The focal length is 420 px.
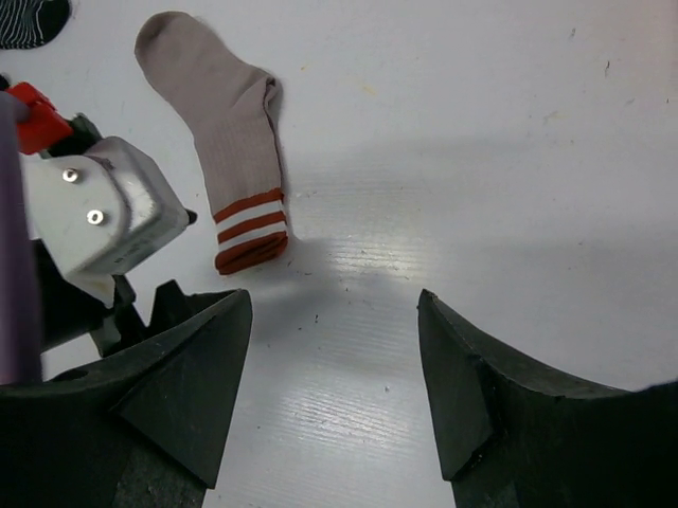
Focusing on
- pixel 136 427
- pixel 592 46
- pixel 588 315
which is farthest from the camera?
pixel 592 46

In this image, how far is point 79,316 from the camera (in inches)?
8.08

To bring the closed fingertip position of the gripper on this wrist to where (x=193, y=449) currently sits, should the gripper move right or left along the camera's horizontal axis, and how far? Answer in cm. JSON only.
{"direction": "left", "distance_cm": 3.1}

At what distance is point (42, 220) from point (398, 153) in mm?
240

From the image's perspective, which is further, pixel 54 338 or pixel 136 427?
pixel 54 338

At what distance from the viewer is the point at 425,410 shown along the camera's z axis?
0.283 meters

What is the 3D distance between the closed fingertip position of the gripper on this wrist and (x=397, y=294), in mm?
162

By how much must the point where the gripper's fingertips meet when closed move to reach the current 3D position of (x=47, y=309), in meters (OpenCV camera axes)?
(-0.138, 0.009, 0.047)

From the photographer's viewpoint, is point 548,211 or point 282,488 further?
point 282,488

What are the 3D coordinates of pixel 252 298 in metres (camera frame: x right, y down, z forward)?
(-0.079, 0.039, 0.349)

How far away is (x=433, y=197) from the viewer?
12.14 inches

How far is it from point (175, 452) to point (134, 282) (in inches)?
14.04

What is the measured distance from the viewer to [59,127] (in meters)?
0.151

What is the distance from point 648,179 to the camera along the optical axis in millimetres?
260

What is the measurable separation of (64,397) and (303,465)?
0.942 feet

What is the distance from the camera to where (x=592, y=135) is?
0.276 m

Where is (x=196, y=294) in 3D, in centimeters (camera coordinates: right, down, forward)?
(-9.3, 2.6, 25.6)

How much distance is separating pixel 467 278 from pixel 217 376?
8.32 inches

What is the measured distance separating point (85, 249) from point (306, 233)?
0.202 m

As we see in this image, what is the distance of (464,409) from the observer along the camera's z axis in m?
0.089

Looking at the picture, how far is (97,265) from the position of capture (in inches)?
6.14

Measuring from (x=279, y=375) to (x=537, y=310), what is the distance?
19.6 cm

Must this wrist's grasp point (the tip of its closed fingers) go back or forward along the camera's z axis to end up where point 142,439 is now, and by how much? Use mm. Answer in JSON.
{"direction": "back", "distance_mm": 75}

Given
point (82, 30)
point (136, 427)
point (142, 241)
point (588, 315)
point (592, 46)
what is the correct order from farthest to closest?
point (82, 30) → point (592, 46) → point (588, 315) → point (142, 241) → point (136, 427)

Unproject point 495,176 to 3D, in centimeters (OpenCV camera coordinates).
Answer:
(10.5, -5.4, 29.5)

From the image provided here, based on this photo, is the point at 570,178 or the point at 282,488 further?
the point at 282,488

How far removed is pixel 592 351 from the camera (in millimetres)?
254
